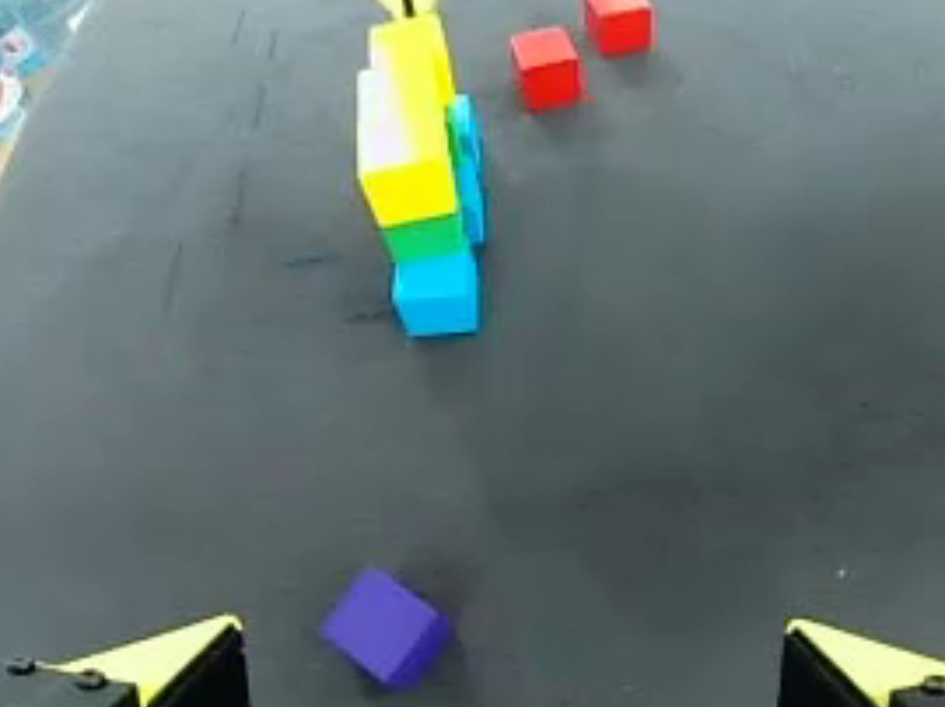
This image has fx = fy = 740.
From where the picture was taken, the green cube at (425, 239) is about 29 centimetres away.
The estimated depth of the yellow cube at (400, 145) from the camera is 26 centimetres.
The nearer to the camera, of the purple cube at (386, 628) and the red cube at (551, 75), is the purple cube.
Measured across, the yellow cube at (400, 145) comes to 3 centimetres.
